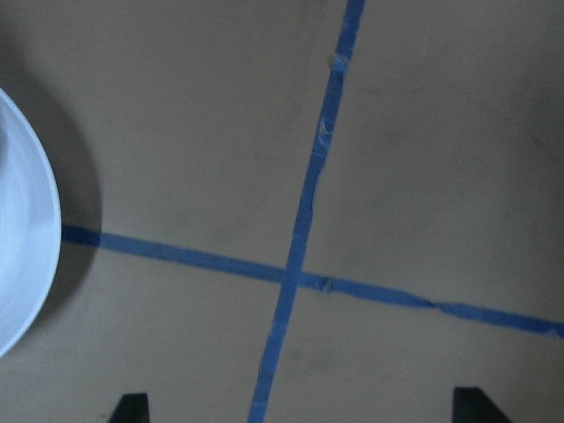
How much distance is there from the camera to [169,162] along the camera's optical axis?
0.944 ft

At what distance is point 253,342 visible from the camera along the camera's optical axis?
1.002 ft

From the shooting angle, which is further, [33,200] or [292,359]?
[292,359]

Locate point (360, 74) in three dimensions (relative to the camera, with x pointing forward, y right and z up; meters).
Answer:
(0.295, 0.046, 0.080)

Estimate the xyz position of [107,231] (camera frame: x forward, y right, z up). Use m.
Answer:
(0.289, -0.102, -0.012)

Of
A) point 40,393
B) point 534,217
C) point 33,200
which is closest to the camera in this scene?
point 33,200

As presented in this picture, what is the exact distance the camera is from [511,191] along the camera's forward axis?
0.314 meters

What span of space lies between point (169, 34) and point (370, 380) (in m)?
0.242

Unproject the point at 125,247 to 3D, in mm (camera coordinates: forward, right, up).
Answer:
(291, -92, -22)

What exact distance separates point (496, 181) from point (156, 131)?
0.681ft

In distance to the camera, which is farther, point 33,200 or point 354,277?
point 354,277

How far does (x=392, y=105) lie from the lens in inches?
11.77

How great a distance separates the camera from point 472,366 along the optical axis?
0.324 m

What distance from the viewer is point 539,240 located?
0.320 meters

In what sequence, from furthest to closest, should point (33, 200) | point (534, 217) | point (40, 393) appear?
point (534, 217)
point (40, 393)
point (33, 200)

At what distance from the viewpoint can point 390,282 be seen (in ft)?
1.021

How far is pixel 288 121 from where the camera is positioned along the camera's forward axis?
0.961ft

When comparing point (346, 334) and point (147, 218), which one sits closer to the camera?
point (147, 218)

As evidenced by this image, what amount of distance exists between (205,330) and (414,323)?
0.429 feet

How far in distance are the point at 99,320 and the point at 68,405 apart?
57mm

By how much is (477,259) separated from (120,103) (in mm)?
235

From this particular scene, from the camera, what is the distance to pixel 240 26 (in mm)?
284

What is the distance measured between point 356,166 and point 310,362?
0.125 meters
